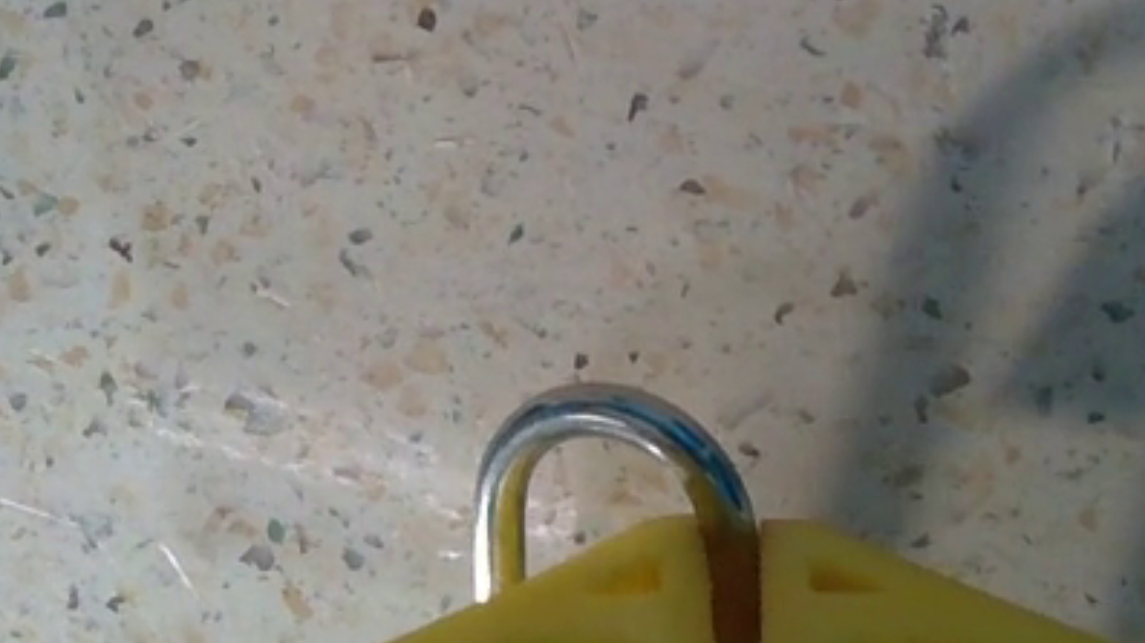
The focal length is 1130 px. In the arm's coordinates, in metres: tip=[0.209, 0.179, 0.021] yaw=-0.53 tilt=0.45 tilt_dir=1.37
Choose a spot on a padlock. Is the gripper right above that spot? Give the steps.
Padlock: pixel (601, 405)
Where the gripper would land: (759, 528)
Offset right in the image ~ -0.013 m
Offset up in the image ~ 0.014 m
Image right, in the arm's axes = (cos(yaw), sin(yaw)) = (cos(-0.53), sin(-0.53)) = (0.863, -0.506)
Image up, in the arm's axes = (-sin(yaw), cos(yaw)) = (0.506, 0.863)
Move = offset right * image right + offset up * image up = -0.013 * (0.863, -0.506) + 0.014 * (0.506, 0.863) = (-0.004, 0.019) m
Goal = tip + move = (0.209, 0.179) + (-0.004, 0.019) = (0.205, 0.198) m
Length of the move = sqrt((-0.004)**2 + 0.019**2) = 0.019 m
Lined up (within 0.02 m)? 0.019 < 0.02, so yes
